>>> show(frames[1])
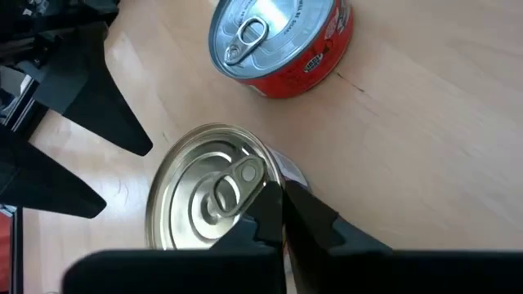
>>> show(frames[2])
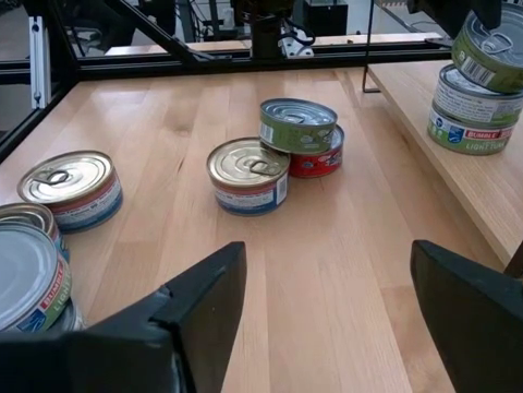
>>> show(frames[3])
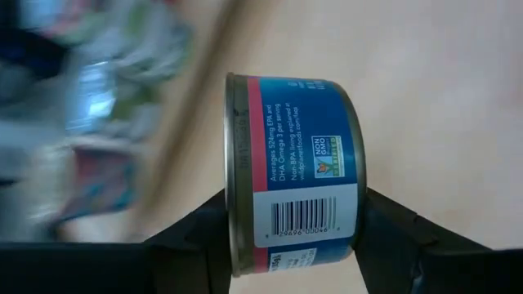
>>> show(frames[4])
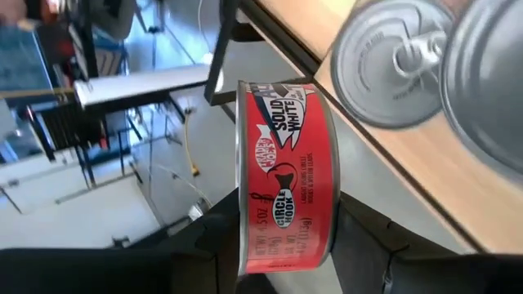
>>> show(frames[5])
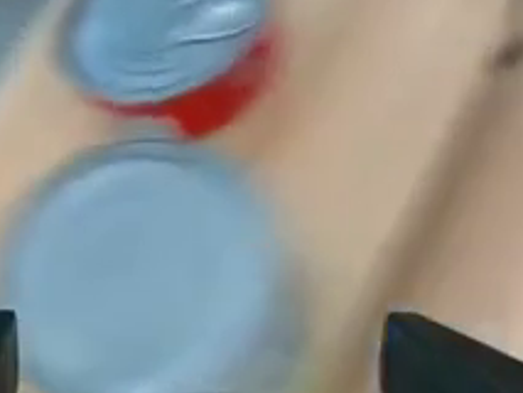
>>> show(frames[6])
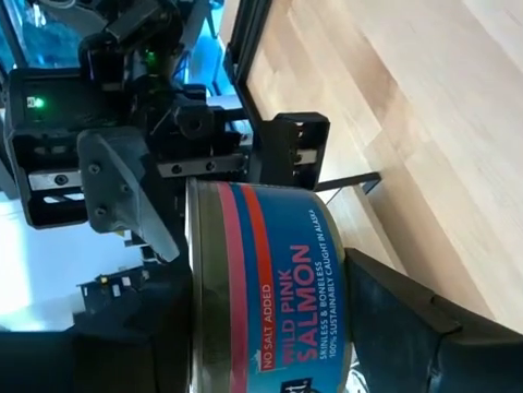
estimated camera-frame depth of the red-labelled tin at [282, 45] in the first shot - 14.4 cm
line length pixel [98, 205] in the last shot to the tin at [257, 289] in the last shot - 11.7 cm
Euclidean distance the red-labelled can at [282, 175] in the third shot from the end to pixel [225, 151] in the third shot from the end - 223.3 cm
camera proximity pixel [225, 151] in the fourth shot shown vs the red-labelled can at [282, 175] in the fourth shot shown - the red-labelled can at [282, 175] in the fourth shot shown
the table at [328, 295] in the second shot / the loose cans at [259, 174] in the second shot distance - 13.3 cm
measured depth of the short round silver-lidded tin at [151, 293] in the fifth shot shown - 21.2 cm
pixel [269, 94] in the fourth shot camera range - 10.0 cm
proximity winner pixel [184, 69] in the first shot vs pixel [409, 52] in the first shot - pixel [409, 52] in the first shot
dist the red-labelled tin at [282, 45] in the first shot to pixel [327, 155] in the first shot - 6.4 cm
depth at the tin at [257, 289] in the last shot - 8.4 cm
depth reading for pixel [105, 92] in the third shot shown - 27.1 cm
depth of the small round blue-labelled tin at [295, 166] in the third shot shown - 8.1 cm
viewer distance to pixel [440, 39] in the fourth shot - 14.6 cm
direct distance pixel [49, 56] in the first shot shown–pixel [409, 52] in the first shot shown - 19.2 cm
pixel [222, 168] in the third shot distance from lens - 31.8 cm
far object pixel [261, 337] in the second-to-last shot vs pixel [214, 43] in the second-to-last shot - pixel [214, 43] in the second-to-last shot
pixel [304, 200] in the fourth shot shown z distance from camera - 8.9 cm
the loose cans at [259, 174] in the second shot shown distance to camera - 35.1 cm
